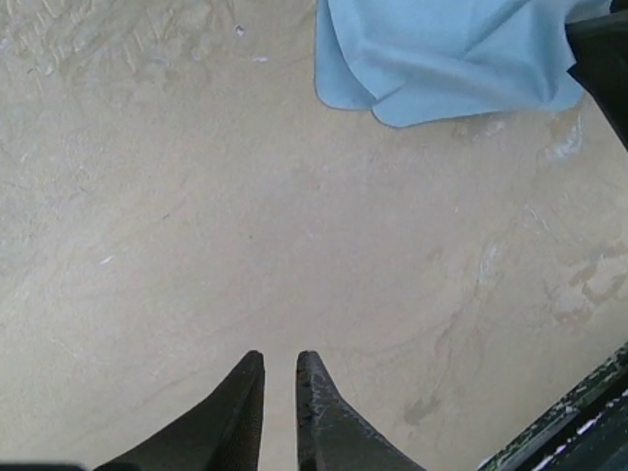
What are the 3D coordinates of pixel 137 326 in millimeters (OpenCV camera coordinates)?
(-79, 41, 248)

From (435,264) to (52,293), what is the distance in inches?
7.03

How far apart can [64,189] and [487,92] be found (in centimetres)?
18.7

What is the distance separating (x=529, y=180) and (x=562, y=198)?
24 mm

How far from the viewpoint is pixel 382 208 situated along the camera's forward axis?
26.5 cm

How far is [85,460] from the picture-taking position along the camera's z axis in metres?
0.262

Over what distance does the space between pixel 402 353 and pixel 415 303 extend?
0.030 metres

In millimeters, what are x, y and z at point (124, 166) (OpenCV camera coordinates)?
(-76, -27, 226)

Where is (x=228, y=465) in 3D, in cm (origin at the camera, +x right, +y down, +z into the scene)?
(-1.2, 3.3, 7.7)

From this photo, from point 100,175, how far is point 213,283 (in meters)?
0.067

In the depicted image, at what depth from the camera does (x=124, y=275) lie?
0.240 m

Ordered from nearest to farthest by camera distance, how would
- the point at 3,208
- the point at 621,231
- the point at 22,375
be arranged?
1. the point at 3,208
2. the point at 22,375
3. the point at 621,231

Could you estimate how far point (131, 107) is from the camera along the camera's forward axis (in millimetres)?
220

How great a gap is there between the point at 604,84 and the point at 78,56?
0.200 meters

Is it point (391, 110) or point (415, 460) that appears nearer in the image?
point (391, 110)

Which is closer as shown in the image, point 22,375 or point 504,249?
point 22,375

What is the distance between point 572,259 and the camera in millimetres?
308

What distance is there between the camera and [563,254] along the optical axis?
12.00 inches

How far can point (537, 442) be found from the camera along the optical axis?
1.147 feet

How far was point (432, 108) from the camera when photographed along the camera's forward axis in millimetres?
254

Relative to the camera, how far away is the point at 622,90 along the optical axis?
0.213 meters

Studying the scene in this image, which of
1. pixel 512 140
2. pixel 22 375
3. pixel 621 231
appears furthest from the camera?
pixel 621 231
